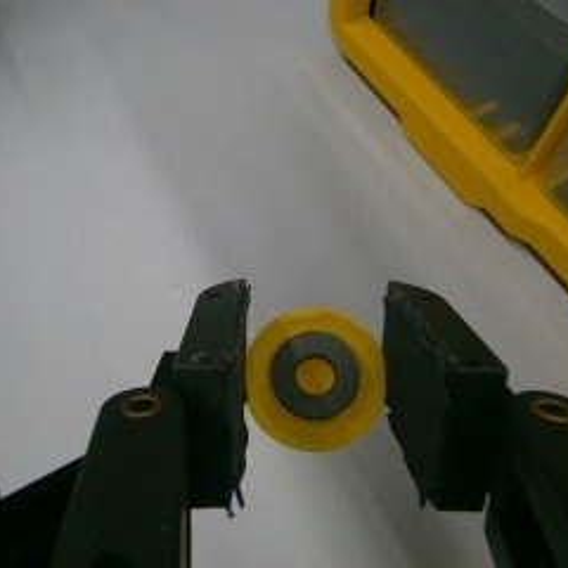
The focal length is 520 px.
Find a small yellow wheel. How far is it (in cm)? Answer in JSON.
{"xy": [315, 358], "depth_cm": 8.9}
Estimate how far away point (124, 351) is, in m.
0.21
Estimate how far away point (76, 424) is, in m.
0.19
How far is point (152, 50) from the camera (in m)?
0.29
